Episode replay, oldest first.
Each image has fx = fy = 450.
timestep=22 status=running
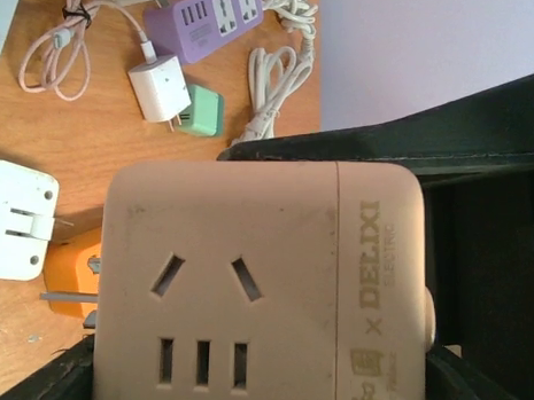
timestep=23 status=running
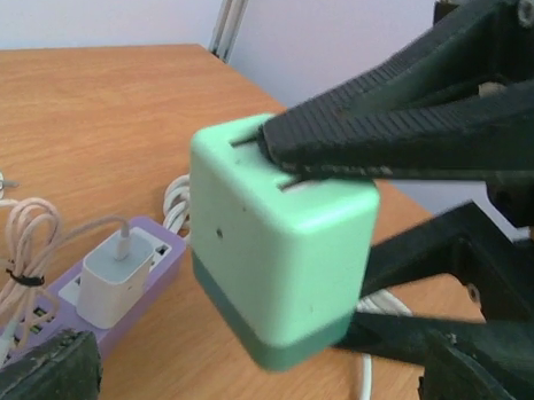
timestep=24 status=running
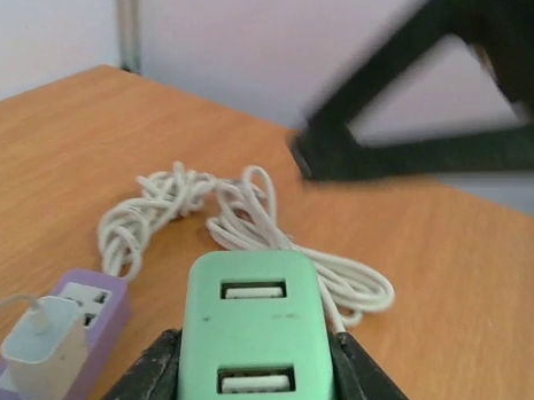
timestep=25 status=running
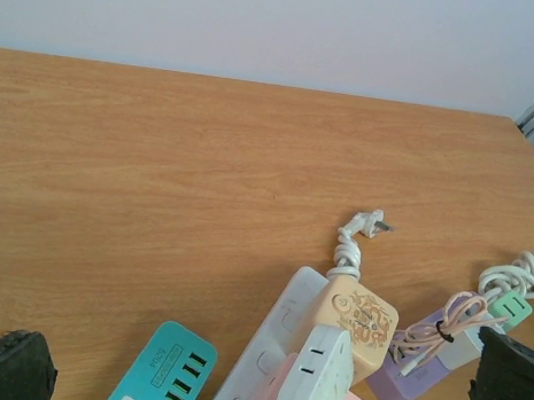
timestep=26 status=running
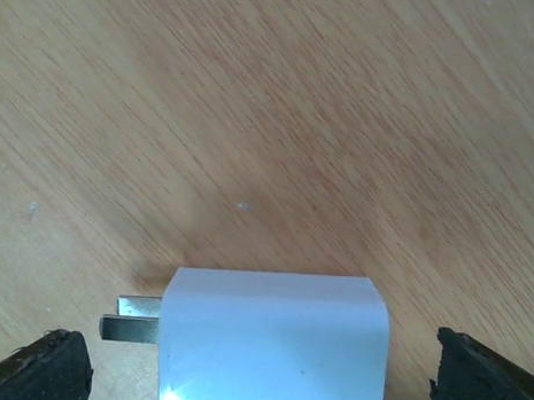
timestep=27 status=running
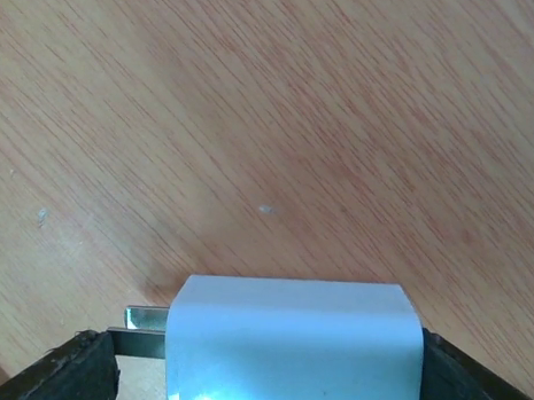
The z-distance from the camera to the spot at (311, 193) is 0.11m.
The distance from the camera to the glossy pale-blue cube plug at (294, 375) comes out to 0.08m.
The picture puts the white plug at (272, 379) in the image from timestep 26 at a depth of 0.10m.
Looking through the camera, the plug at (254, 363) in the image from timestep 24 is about 0.07m away.
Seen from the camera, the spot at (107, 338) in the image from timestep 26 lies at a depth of 0.11m.
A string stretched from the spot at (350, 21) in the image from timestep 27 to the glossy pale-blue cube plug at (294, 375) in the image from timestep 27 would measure 0.08m.
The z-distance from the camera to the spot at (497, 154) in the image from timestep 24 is 0.10m.
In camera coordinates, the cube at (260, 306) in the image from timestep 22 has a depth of 0.07m.
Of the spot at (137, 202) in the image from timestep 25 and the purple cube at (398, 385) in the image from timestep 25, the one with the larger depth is the spot at (137, 202) in the image from timestep 25.
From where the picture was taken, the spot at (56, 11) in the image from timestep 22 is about 0.29m away.
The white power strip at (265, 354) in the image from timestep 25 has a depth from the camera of 0.34m.
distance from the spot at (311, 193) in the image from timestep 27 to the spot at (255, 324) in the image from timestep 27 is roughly 0.04m
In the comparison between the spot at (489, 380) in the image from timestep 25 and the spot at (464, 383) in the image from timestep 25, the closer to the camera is the spot at (489, 380) in the image from timestep 25.
